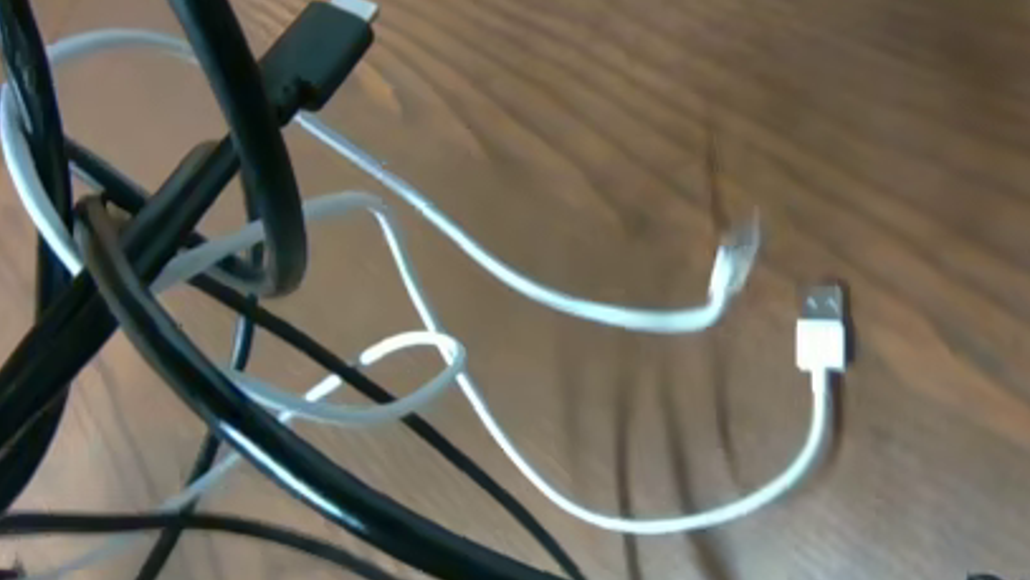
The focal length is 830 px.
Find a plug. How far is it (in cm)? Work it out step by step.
Location: (818, 330)
Opposite edges: (821, 284), (821, 371)
Apparent span = 371 - 284 = 87 px
True span ≈ 2.8 cm
Distance from the camera = focal length × true span / apparent span = 830 × 2.8 / 87 = 26.7 cm
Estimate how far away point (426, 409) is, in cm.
34.9
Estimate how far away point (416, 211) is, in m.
0.381
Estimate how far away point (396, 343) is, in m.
0.369
